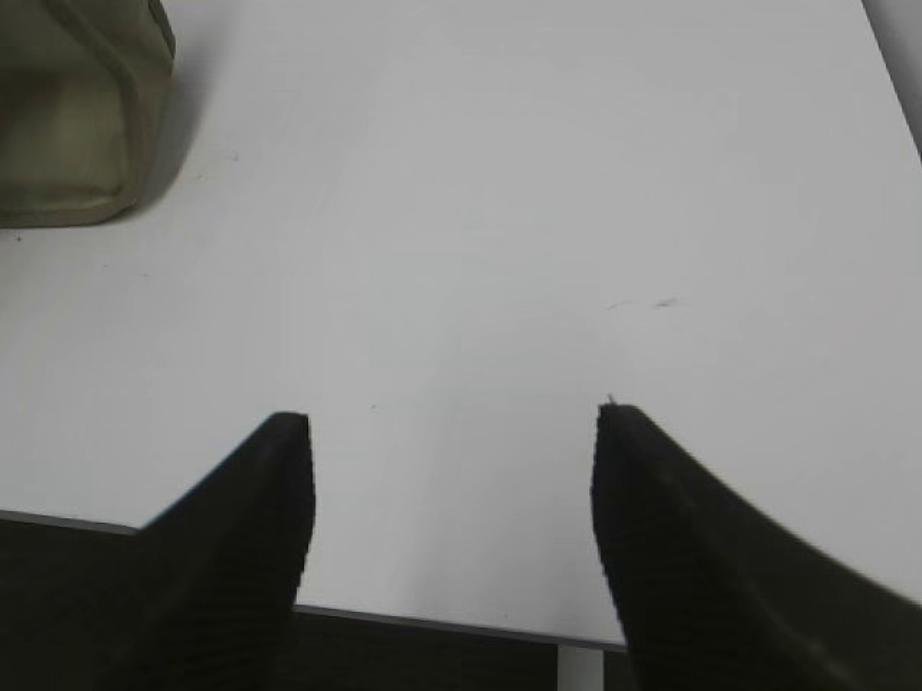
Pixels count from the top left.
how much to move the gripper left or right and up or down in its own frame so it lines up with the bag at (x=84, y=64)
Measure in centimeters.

18.3 centimeters to the left / 4.2 centimeters up

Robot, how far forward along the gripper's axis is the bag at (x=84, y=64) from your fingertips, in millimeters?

287 millimeters

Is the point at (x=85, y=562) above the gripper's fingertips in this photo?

no

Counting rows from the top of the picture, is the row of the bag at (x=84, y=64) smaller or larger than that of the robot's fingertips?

smaller

